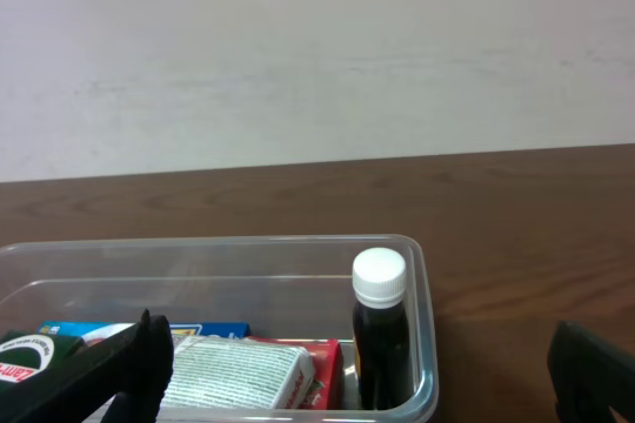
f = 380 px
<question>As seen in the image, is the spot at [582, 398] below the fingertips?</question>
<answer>yes</answer>
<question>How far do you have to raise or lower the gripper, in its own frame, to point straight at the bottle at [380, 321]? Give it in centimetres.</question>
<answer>down 6.4 centimetres</answer>
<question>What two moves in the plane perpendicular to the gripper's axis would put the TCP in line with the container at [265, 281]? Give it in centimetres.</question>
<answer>left 7.0 centimetres, down 9.2 centimetres</answer>
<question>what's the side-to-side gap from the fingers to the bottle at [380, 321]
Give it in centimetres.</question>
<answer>right 1.0 centimetres</answer>
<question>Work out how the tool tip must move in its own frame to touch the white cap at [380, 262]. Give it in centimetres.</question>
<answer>right 1.0 centimetres, down 3.6 centimetres, forward 9.7 centimetres</answer>
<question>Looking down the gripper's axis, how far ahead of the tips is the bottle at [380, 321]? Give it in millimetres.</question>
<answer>85 millimetres</answer>
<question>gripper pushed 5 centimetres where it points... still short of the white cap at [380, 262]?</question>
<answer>yes</answer>
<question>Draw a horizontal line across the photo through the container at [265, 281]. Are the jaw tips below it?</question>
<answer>yes</answer>
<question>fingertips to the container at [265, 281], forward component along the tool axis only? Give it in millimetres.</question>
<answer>160 millimetres</answer>
